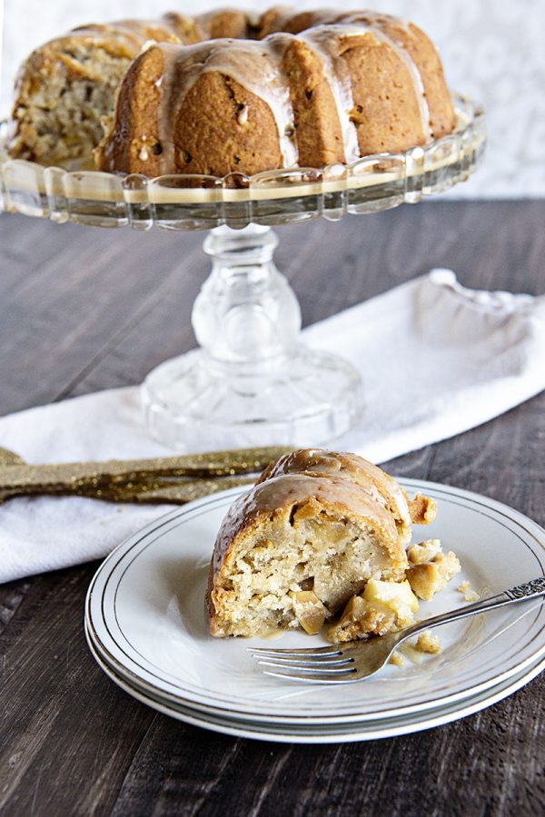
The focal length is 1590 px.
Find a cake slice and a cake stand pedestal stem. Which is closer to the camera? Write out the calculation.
Cake slice: pixel (309, 544), depth ≈ 68.6 cm
Cake stand pedestal stem: pixel (249, 362), depth ≈ 96.9 cm
Depths: 68.6 < 96.9
Closer: cake slice
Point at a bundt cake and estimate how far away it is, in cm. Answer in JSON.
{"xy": [231, 92], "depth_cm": 81.6}
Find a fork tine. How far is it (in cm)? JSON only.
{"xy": [304, 661], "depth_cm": 66.5}
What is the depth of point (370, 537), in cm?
68.4
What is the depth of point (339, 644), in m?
0.68
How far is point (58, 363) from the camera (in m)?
1.08
